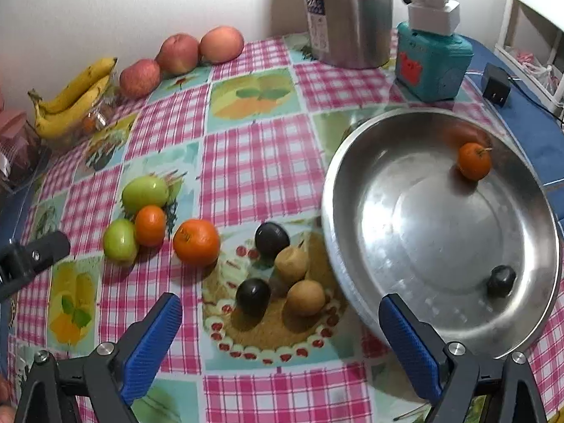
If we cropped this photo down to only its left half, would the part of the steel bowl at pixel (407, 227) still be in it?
No.
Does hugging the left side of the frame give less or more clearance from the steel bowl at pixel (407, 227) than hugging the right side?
More.
